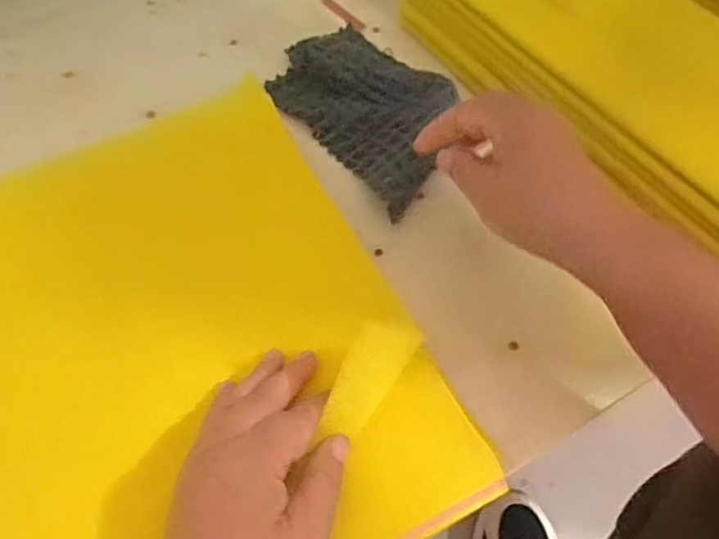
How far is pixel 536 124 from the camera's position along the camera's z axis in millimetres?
318

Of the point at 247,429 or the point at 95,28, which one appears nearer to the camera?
the point at 247,429

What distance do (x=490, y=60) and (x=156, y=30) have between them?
0.30 meters

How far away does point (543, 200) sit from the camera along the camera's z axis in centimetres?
31.3

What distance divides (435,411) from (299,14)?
1.332 ft

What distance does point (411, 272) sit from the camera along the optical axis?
42.7 cm

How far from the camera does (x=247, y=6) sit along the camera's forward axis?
22.95 inches

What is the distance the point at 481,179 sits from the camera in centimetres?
33.4

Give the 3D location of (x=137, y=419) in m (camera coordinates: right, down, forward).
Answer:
(-0.138, 0.093, 0.386)

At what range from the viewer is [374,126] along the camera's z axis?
0.47 meters

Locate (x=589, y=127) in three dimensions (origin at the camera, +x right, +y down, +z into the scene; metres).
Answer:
(0.159, -0.098, 0.430)

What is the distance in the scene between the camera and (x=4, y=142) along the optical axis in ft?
1.58

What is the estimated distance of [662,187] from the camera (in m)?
0.40

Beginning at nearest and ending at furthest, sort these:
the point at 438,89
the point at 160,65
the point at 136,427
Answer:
the point at 136,427 < the point at 438,89 < the point at 160,65

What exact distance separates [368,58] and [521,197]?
9.29 inches

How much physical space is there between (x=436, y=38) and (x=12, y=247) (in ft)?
1.18

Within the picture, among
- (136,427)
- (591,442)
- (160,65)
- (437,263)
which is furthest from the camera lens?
(591,442)

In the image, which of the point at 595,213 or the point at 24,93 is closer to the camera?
the point at 595,213

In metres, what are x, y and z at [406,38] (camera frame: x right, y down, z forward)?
(0.042, -0.207, 0.554)

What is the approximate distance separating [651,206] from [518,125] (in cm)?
14.3

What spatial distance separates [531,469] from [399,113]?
512 mm

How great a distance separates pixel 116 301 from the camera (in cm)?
40.0
